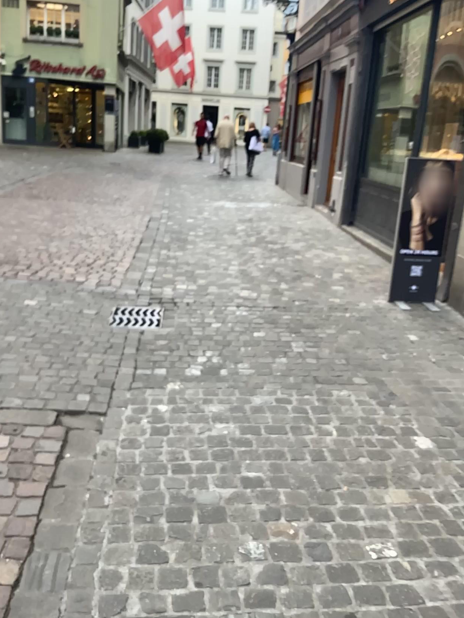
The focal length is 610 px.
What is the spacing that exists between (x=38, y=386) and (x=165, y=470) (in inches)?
40.2

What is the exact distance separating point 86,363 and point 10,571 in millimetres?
1686

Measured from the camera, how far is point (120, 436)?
109 inches

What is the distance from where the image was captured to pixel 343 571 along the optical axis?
2.03m

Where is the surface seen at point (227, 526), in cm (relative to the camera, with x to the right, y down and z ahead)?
(-2, 79, 220)

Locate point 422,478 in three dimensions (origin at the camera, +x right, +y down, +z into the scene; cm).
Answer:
(80, 72, 259)

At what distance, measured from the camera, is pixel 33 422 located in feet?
9.19

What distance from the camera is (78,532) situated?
6.96ft

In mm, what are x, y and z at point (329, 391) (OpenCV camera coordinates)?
(537, 458, 3373)

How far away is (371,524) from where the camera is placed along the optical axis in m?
2.28

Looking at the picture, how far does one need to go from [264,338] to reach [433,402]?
1.22 meters

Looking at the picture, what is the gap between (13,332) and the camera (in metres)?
3.86

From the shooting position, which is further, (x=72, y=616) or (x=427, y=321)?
(x=427, y=321)

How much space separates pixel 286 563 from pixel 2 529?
979mm

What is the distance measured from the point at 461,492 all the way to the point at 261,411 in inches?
39.7

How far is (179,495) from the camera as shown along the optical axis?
236 centimetres

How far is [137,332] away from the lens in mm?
4086

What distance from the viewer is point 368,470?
262 cm

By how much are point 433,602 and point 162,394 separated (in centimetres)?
169
